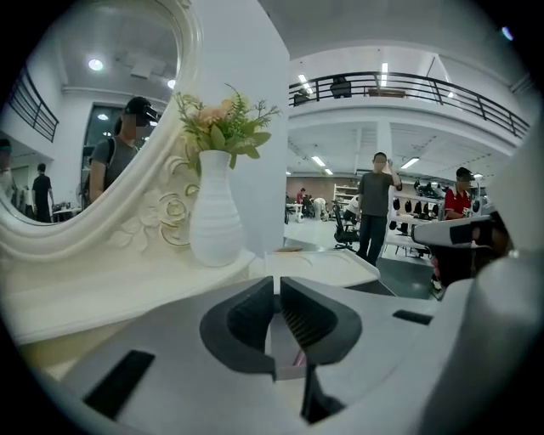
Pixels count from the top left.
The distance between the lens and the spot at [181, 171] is 22.0 centimetres.
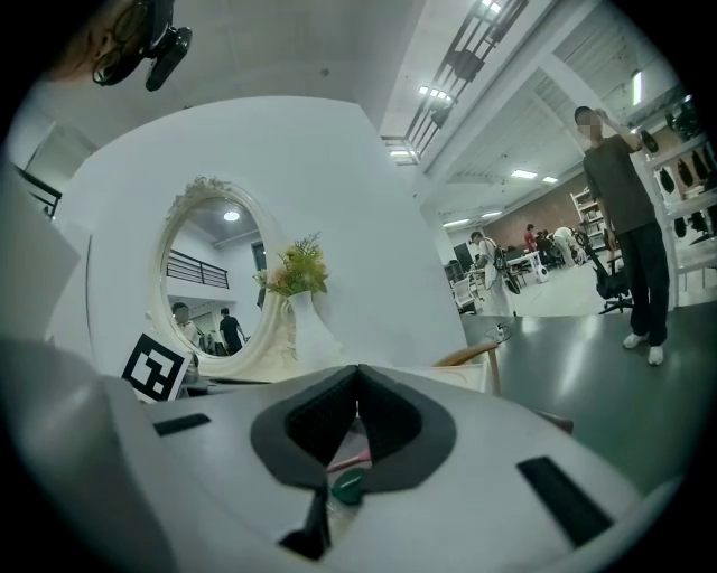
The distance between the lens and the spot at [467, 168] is 242.0 centimetres.
